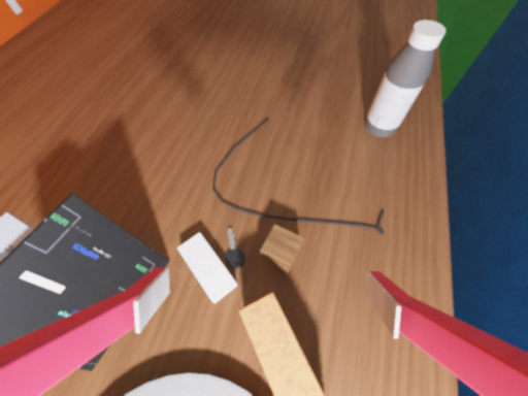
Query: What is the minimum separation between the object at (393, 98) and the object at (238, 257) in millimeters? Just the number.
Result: 238
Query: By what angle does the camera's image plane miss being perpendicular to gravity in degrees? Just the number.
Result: 29
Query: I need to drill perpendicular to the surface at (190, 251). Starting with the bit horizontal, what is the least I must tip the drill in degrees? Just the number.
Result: 90
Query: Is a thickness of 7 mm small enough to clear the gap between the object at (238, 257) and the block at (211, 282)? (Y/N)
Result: N.
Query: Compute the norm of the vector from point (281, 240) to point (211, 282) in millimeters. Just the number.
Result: 79
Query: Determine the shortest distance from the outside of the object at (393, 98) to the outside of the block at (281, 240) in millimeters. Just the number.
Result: 201
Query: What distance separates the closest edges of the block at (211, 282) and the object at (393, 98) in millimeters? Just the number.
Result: 269
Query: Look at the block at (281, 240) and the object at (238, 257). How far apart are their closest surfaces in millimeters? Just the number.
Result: 17
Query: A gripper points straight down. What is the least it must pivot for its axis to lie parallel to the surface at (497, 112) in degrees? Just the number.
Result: 0
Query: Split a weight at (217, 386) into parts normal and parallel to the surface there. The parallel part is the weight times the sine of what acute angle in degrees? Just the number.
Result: 14
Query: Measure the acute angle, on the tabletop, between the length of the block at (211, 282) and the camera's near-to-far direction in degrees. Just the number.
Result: 37
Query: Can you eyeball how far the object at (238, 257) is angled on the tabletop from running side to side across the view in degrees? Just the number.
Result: 76
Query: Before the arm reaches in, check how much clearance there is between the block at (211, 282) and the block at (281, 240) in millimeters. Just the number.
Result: 36
